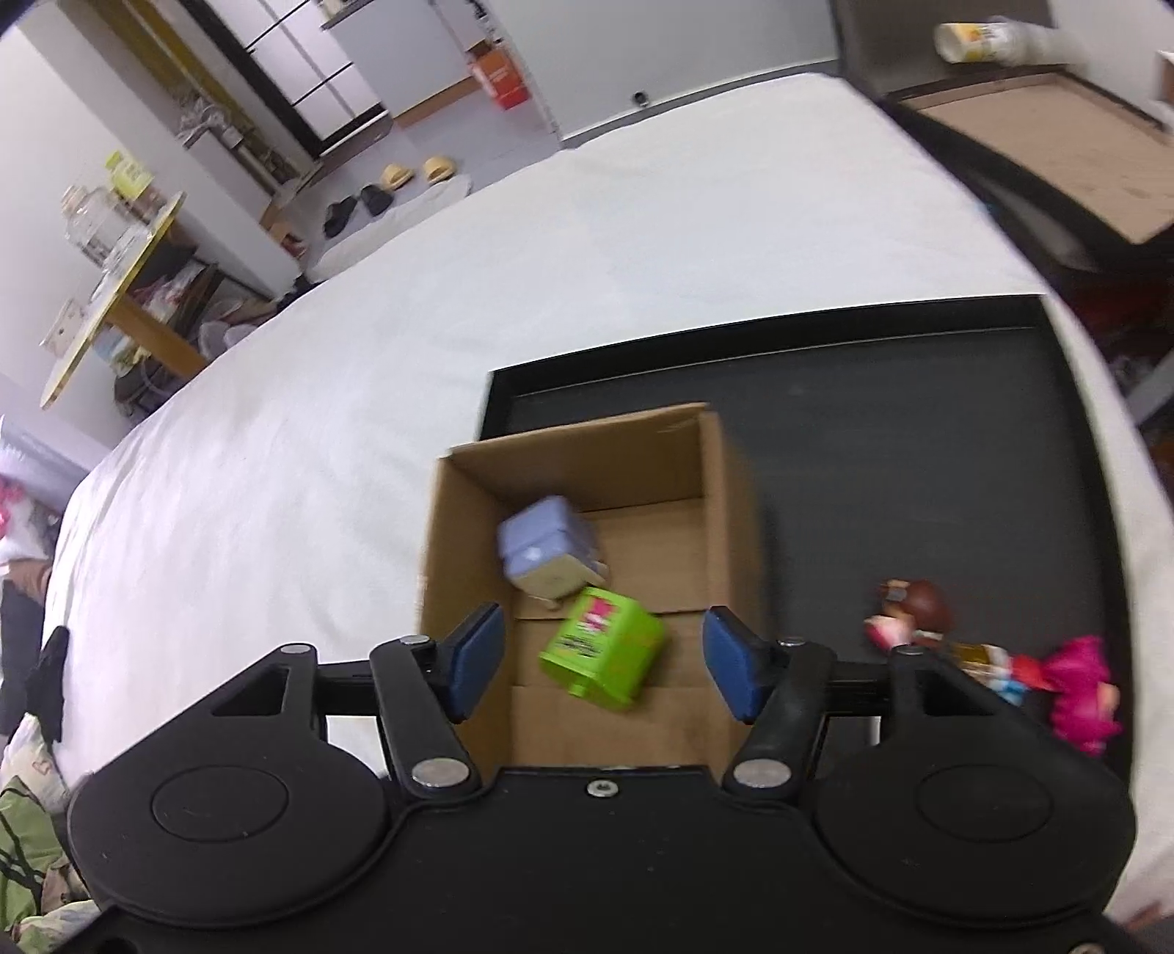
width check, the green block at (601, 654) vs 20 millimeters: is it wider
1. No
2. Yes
2. Yes
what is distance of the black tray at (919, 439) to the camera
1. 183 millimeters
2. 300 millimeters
2. 300 millimeters
